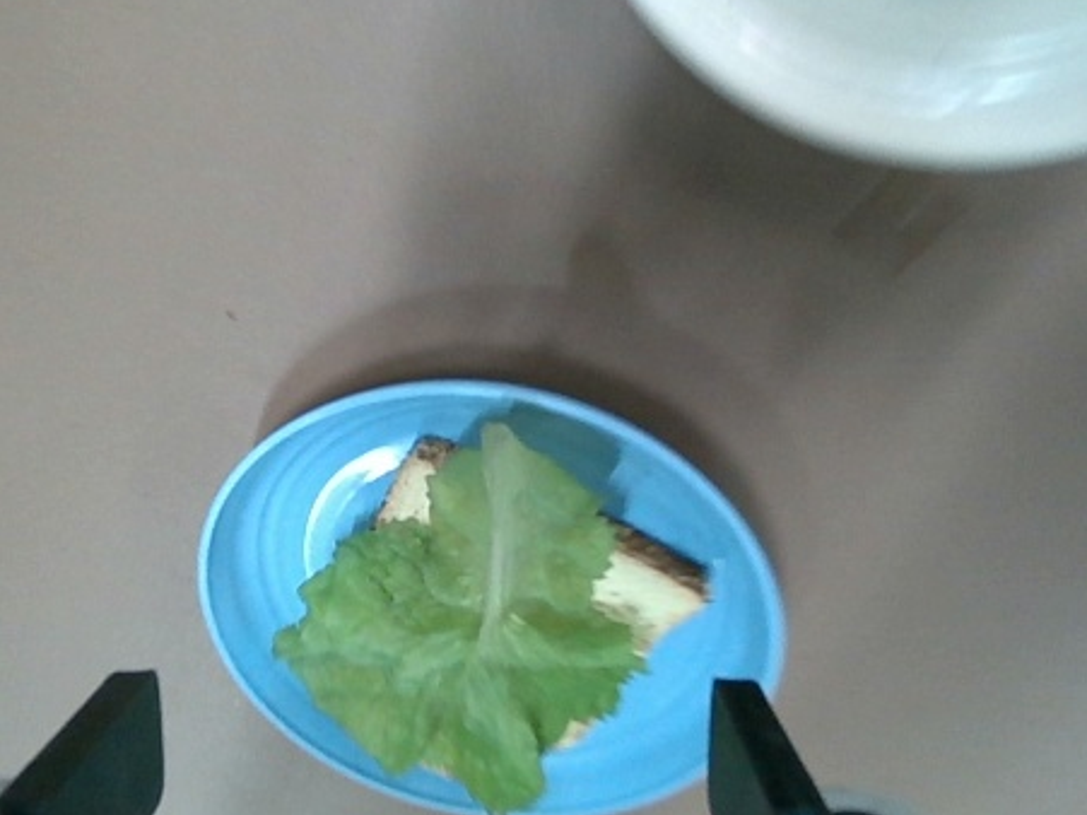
Question: Would you mind estimating how wide the lettuce near x=454, y=642 is (mm)? Roughly is fine.
Answer: roughly 100 mm

Question: How far off is the blue plate near x=314, y=481 from the lettuce near x=454, y=642 (mm)? Roughly is fine.
Answer: Approximately 70 mm.

